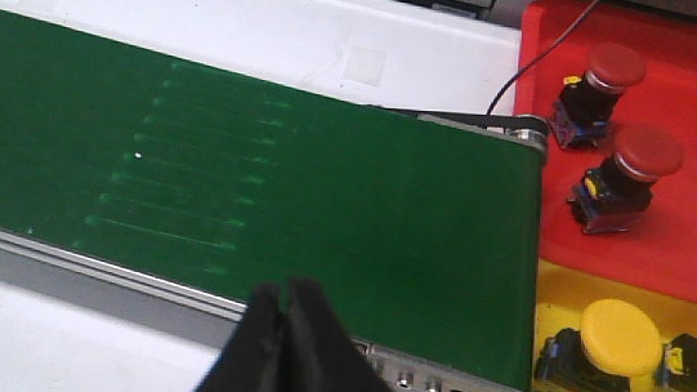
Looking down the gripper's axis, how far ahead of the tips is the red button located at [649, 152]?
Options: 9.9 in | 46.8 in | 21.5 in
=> 9.9 in
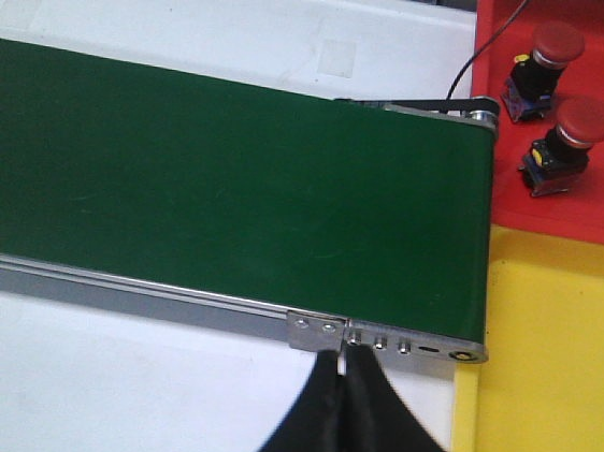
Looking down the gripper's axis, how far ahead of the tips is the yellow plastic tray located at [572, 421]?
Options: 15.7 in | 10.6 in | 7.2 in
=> 7.2 in
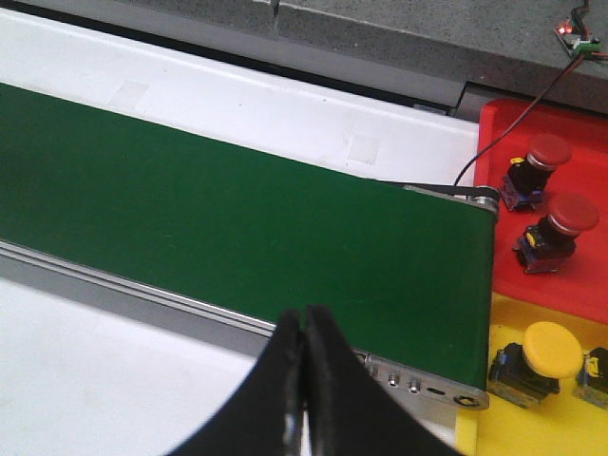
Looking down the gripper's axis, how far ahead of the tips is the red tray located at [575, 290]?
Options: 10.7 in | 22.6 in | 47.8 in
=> 10.7 in
